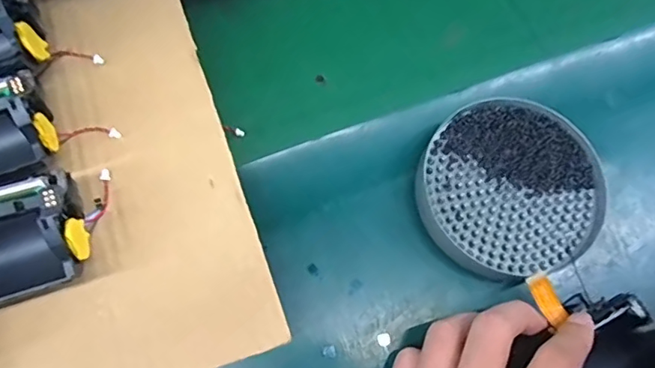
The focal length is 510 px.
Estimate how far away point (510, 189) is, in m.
0.315
